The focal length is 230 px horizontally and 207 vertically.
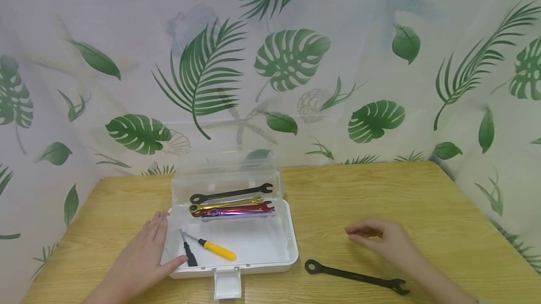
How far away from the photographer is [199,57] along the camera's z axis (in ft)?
1.423

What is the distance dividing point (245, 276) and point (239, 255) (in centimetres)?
4.4

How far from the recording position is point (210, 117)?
547 millimetres

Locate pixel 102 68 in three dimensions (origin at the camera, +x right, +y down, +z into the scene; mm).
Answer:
(-324, -179, 427)

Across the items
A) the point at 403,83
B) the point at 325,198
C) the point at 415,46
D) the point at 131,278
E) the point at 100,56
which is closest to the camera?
the point at 131,278

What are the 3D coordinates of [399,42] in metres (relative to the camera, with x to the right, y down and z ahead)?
(0.247, -0.233, 0.458)

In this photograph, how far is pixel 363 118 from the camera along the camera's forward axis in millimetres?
584

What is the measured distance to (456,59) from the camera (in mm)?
483

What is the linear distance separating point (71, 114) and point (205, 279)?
49.9cm

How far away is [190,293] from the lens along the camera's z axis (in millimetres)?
441

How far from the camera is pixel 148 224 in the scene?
47.3 centimetres

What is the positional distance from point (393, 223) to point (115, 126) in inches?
24.72

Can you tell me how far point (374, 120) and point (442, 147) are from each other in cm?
26.9

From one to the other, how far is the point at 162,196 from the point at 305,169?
1.352 ft

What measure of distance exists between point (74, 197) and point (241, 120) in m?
0.461

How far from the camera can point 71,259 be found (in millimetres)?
485

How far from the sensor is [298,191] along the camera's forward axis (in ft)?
2.050

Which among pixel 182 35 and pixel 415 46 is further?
pixel 415 46

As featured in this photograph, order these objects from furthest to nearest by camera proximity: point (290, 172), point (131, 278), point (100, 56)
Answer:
point (290, 172) → point (100, 56) → point (131, 278)

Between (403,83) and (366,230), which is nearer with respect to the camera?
(366,230)

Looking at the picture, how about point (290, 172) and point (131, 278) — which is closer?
point (131, 278)

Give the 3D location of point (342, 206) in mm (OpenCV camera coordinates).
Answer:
(179, 149, 588)

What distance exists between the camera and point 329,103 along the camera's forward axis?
53.9cm
